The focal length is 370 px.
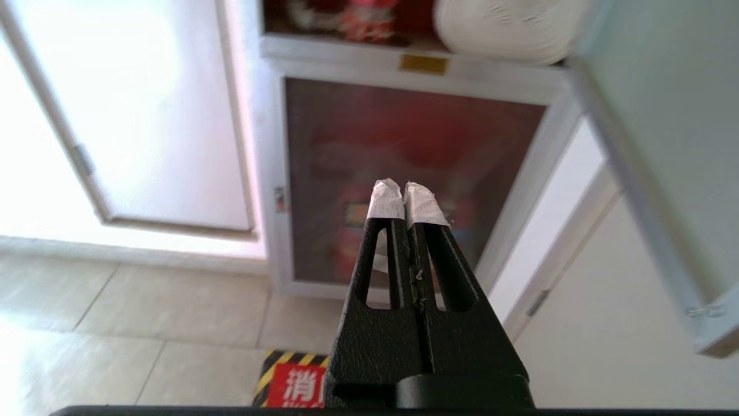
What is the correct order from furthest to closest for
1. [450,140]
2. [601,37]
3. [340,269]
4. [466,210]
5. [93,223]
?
[93,223] → [340,269] → [466,210] → [450,140] → [601,37]

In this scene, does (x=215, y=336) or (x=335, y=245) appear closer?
(x=335, y=245)

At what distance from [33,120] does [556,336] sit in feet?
4.991

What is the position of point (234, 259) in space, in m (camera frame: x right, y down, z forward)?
(-0.527, 0.201, 1.443)

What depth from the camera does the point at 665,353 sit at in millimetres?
553

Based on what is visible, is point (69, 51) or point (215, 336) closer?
point (69, 51)

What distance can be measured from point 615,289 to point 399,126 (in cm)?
52.8

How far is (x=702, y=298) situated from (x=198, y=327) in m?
1.359

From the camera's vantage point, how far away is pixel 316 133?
33.33 inches

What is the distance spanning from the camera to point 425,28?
0.844 metres

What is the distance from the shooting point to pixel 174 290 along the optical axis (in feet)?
4.524

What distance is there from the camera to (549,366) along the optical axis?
34.51 inches

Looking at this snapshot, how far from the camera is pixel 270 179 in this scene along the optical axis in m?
0.934

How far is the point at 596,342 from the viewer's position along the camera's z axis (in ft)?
2.345

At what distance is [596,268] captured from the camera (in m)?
0.738

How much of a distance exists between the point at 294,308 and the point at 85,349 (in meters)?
0.668

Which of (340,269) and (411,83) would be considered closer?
(411,83)

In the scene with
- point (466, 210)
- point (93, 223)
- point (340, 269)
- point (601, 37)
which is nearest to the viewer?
point (601, 37)

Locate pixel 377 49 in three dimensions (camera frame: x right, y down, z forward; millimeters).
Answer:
(13, -303, 720)

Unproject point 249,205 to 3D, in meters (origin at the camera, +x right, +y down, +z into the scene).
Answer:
(-0.419, -0.008, 1.292)

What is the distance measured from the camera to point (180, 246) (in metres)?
1.401

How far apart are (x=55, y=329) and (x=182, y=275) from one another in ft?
1.340

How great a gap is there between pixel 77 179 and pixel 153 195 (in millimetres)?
227
